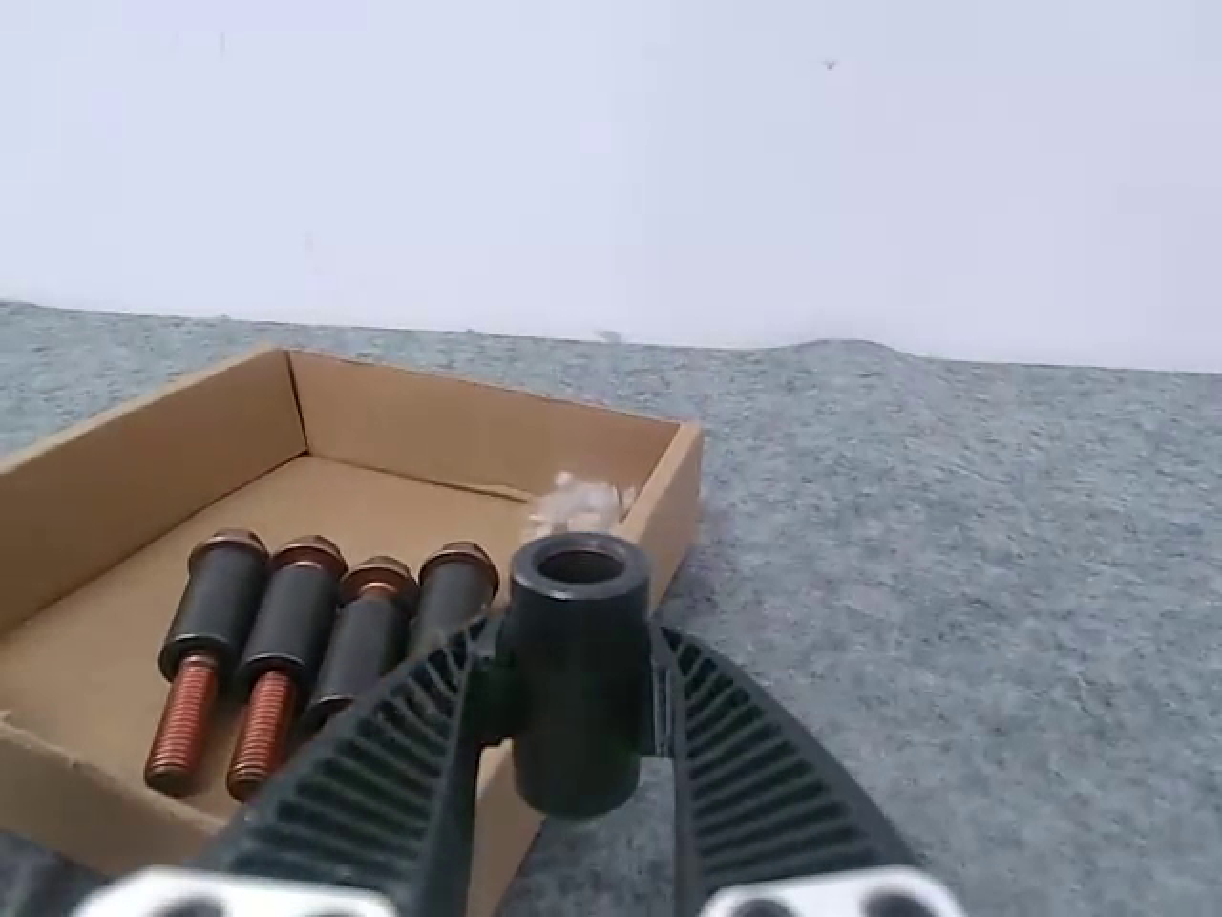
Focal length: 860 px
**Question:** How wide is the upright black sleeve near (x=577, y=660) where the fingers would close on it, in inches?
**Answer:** About 0.7 inches, judging by the image.

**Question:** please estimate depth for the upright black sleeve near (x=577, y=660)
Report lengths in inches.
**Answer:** Estimated at 4.1 inches.

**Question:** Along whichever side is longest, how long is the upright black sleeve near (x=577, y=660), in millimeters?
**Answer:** 37 millimeters end to end.

